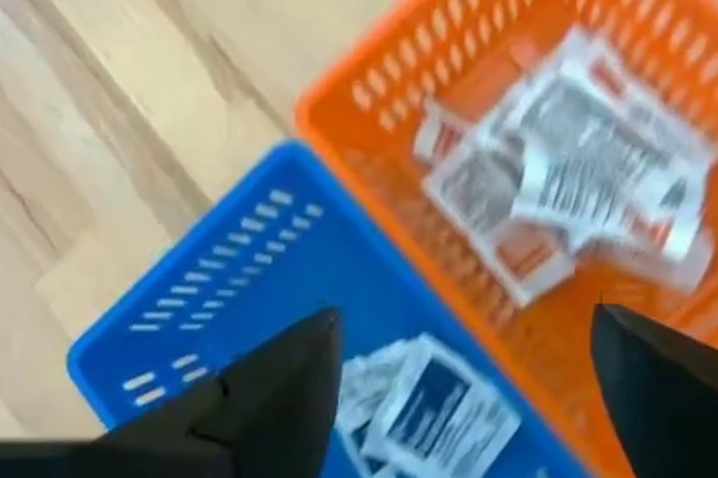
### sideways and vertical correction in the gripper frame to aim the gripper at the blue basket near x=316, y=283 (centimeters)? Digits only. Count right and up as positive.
(-4.9, -4.5)

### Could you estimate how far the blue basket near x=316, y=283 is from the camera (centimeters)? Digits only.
22.9

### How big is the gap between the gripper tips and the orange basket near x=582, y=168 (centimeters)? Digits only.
10.2

